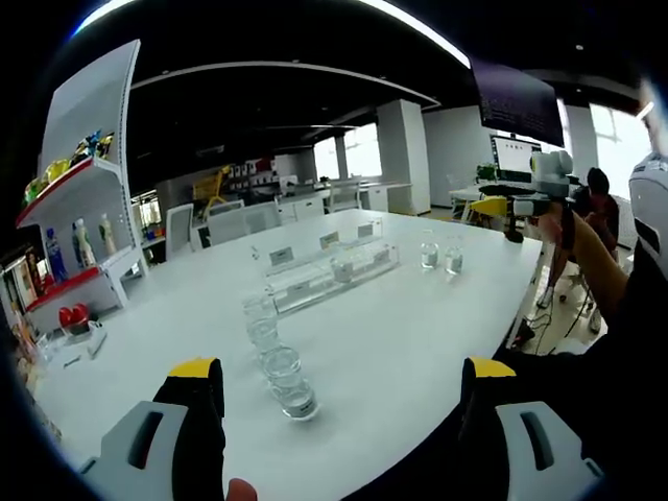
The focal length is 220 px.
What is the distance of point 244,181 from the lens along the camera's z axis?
5205 mm

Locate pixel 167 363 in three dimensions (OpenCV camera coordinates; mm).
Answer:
(-316, 198, 271)

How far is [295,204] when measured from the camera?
2.64m

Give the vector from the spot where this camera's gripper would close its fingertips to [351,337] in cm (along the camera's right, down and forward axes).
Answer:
(1.9, 8.2, 21.3)

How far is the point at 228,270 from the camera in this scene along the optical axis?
0.69m

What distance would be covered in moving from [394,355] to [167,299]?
2.133ft

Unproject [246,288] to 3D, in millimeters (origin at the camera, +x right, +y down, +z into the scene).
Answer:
(-250, 90, 544)

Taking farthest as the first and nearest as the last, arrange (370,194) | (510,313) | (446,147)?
1. (446,147)
2. (370,194)
3. (510,313)

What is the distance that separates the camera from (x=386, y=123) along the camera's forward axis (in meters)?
4.15

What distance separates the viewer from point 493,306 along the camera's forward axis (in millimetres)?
342

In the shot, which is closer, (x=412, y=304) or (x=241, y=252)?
(x=412, y=304)

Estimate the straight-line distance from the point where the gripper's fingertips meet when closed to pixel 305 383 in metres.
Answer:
0.12

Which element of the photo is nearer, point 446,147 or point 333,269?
point 333,269

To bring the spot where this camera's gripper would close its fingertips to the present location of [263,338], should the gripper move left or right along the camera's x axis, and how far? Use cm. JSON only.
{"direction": "left", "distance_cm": 8.7}

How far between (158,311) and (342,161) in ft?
19.78

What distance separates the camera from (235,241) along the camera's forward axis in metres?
1.08

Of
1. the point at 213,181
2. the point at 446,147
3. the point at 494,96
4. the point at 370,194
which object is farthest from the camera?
the point at 446,147

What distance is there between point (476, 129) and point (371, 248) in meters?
5.11

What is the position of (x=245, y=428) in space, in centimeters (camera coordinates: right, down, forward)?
(-11.3, 20.6, 18.4)

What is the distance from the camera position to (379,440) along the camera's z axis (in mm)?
167

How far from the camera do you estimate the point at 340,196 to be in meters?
2.98

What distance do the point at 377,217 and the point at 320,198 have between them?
1.76 metres

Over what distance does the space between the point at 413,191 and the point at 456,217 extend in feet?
6.97

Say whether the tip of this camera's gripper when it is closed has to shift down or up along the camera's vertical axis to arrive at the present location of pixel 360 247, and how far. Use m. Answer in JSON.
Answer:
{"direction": "up", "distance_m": 0.067}

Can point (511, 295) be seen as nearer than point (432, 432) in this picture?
No

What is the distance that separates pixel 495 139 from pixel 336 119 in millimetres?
5311

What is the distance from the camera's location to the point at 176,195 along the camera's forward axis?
13.908 ft
